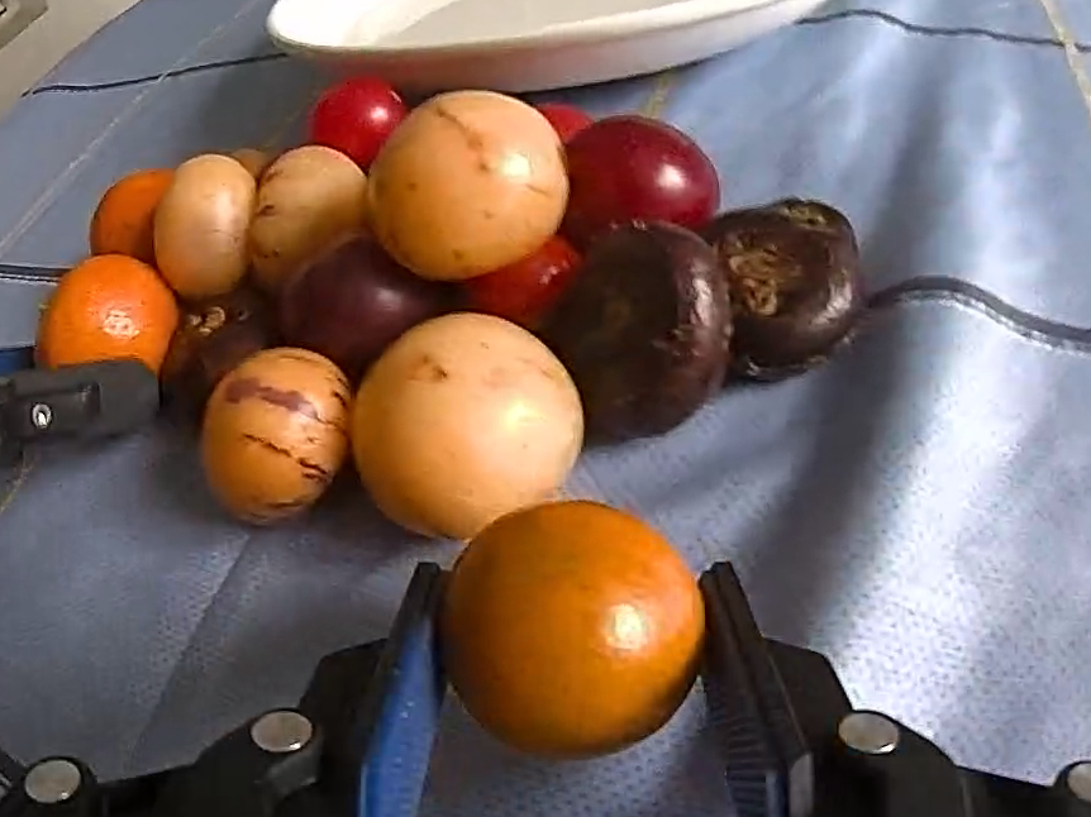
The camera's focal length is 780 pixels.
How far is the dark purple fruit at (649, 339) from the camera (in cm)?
16.1
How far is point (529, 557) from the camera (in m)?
0.102
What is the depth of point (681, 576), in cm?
10.5
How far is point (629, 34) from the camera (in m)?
0.209
